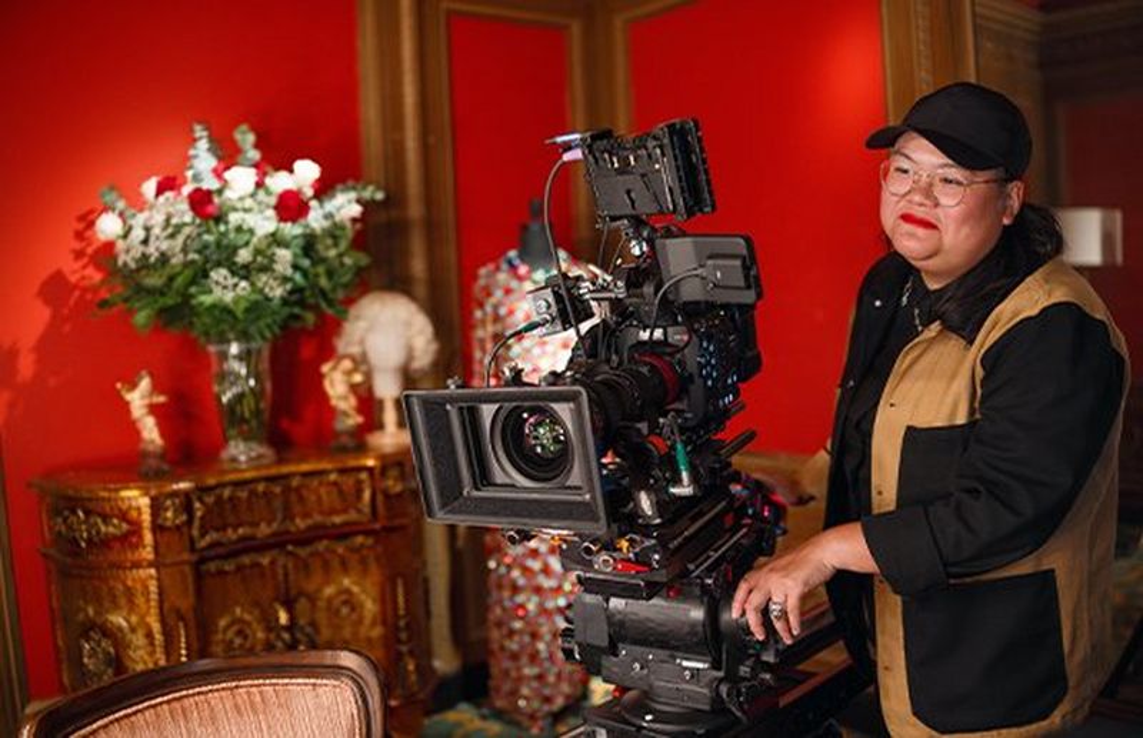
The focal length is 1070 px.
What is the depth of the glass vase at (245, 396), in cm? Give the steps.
Opposite edges: (238, 341), (252, 464)
True size ≈ 34.2 cm
Size in pixels = √((252 − 238)² + (464 − 341)²) = 124 px
Depth = focal length × true size ÷ size in pixels = 1070 × 34.2 ÷ 124 = 295.1 cm
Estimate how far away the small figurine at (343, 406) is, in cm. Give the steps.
Opposite edges: (340, 355), (352, 448)
True size ≈ 28.1 cm
Size in pixels = √((352 − 340)² + (448 − 355)²) = 94 px
Depth = focal length × true size ÷ size in pixels = 1070 × 28.1 ÷ 94 = 319.9 cm
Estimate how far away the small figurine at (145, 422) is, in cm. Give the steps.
Opposite edges: (137, 375), (164, 472)
True size ≈ 27.2 cm
Size in pixels = √((164 − 137)² + (472 − 375)²) = 101 px
Depth = focal length × true size ÷ size in pixels = 1070 × 27.2 ÷ 101 = 288.2 cm
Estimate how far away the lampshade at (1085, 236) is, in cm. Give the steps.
Opposite edges: (1056, 219), (1123, 219)
True size ≈ 15.6 cm
Size in pixels = 1123 − 1056 = 67 px
Depth = focal length × true size ÷ size in pixels = 1070 × 15.6 ÷ 67 = 249.1 cm
